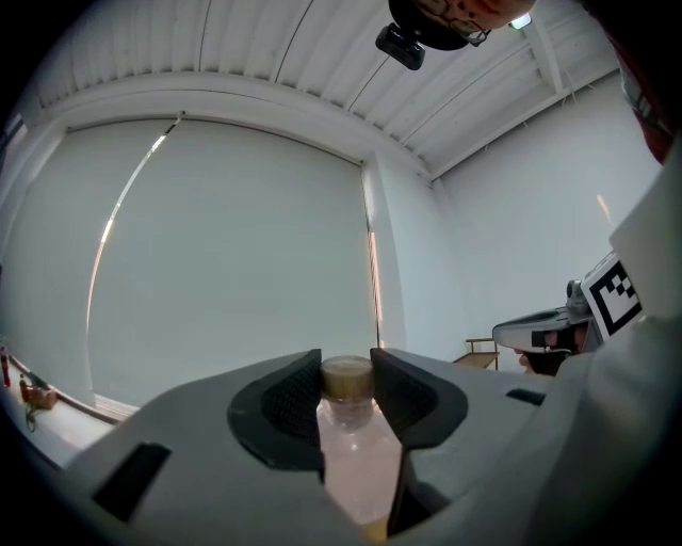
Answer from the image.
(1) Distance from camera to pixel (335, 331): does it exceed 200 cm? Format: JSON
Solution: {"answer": false}
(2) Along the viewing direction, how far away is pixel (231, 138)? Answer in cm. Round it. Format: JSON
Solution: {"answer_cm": 88}
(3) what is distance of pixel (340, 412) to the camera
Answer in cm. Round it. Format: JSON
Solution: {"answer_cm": 8}
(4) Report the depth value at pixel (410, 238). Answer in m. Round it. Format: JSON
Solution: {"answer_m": 1.19}
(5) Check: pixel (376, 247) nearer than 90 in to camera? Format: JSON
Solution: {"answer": true}
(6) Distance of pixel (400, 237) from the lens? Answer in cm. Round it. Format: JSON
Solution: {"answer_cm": 112}
